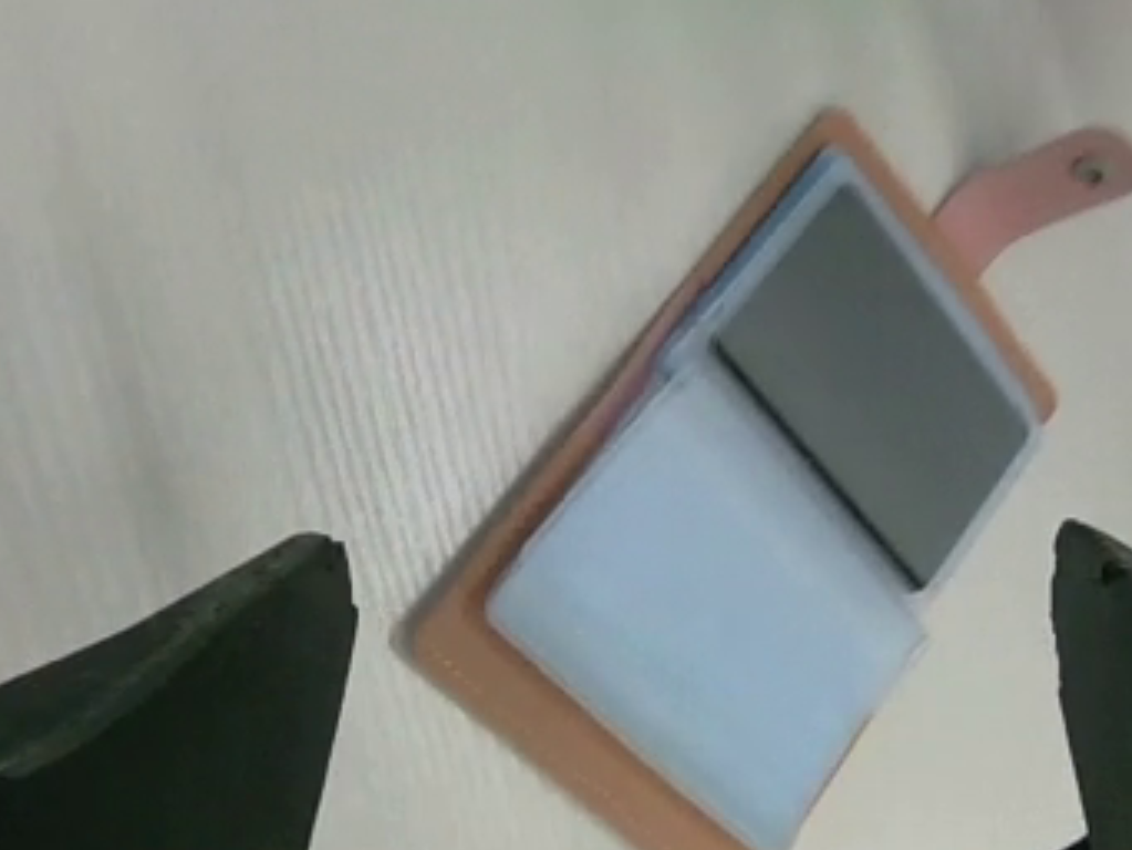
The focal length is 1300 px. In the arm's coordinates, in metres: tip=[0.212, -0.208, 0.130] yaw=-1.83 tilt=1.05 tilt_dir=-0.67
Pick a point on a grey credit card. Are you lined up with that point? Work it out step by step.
Grey credit card: at (844, 343)
Going straight down, the gripper lands at: (360, 523)
Error right in the image ≈ 0.113 m
Error up in the image ≈ 0.039 m
Image right, in the arm's axes = (cos(yaw), sin(yaw)) = (cos(-1.83), sin(-1.83)) = (-0.256, -0.967)
Image up, in the arm's axes = (-sin(yaw), cos(yaw)) = (0.967, -0.256)
Move = error right · image right + error up · image up = 0.113 · (-0.256, -0.967) + 0.039 · (0.967, -0.256) = (0.009, -0.119) m
Goal = tip + move = (0.212, -0.208) + (0.009, -0.119) = (0.221, -0.327) m
Length of the move = √(0.009² + (-0.119)²) = 0.119 m
Lined up (within 0.02 m)? 0.119 ≥ 0.02, so no
